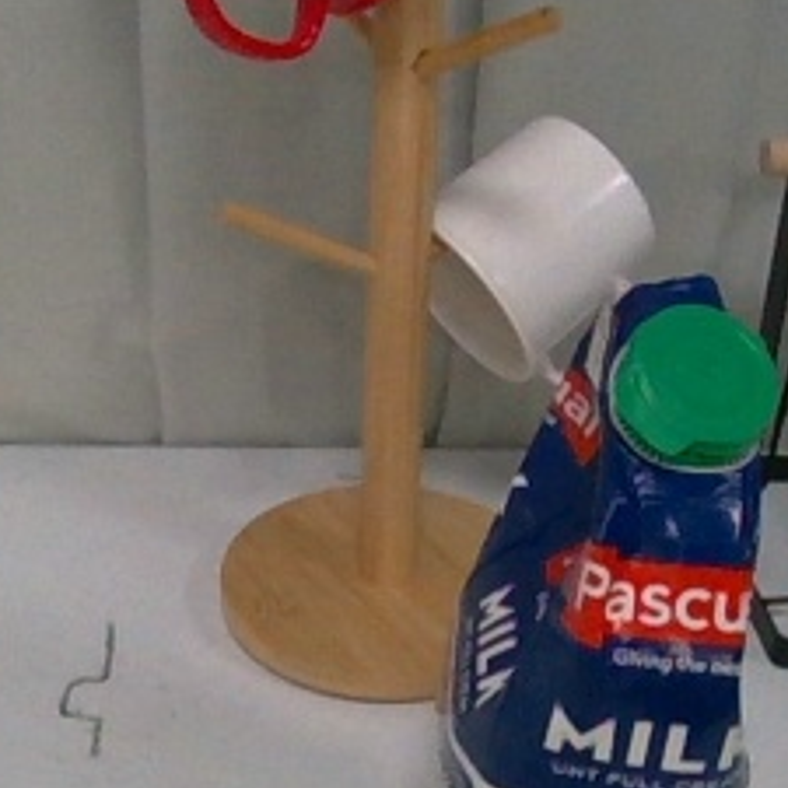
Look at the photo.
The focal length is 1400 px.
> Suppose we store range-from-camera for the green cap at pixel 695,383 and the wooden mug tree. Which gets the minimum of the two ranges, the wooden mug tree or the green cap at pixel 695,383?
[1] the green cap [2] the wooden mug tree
[1]
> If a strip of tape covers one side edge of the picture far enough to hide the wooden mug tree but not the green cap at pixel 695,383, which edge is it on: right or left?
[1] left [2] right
[1]
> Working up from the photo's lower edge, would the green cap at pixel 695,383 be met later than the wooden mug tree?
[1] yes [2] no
[1]
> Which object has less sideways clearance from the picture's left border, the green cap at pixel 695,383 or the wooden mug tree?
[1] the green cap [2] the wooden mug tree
[2]
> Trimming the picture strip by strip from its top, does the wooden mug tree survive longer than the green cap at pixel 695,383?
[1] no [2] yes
[2]
